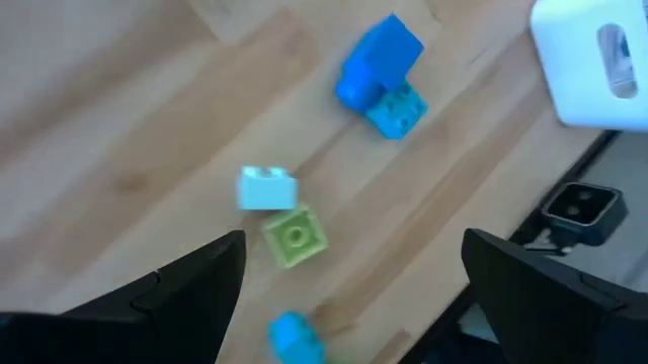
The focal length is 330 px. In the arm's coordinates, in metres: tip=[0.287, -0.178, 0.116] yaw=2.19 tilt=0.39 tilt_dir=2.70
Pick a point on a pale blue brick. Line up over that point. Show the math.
Pale blue brick: pixel (267, 189)
Going straight down, the gripper lands at: (290, 192)
Gap right in the picture ≈ -0.013 m
Gap up in the picture ≈ 0.002 m
Picture right, in the arm's axes = (cos(yaw), sin(yaw)) = (cos(2.19), sin(2.19)) = (-0.580, 0.814)
Picture up, in the arm's axes = (-sin(yaw), cos(yaw)) = (-0.814, -0.580)
Move = gap right · picture right + gap up · picture up = -0.013 · (-0.580, 0.814) + 0.002 · (-0.814, -0.580) = (0.006, -0.012) m
Target = tip + move = (0.287, -0.178) + (0.006, -0.012) = (0.293, -0.190) m
Distance to move = √(0.006² + (-0.012)²) = 0.013 m
Lined up before the move (within 0.02 m)? 0.013 < 0.02, so yes
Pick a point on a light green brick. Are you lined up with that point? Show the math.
Light green brick: pixel (295, 236)
Going straight down, the gripper lands at: (290, 192)
Gap right in the picture ≈ 0.005 m
Gap up in the picture ≈ -0.031 m
Picture right, in the arm's axes = (cos(yaw), sin(yaw)) = (cos(2.19), sin(2.19)) = (-0.580, 0.814)
Picture up, in the arm's axes = (-sin(yaw), cos(yaw)) = (-0.814, -0.580)
Move = gap right · picture right + gap up · picture up = 0.005 · (-0.580, 0.814) + (-0.031) · (-0.814, -0.580) = (0.022, 0.022) m
Target = tip + move = (0.287, -0.178) + (0.022, 0.022) = (0.309, -0.156) m
Distance to move = √(0.022² + 0.022²) = 0.031 m
Lined up (within 0.02 m)? 0.031 ≥ 0.02, so no
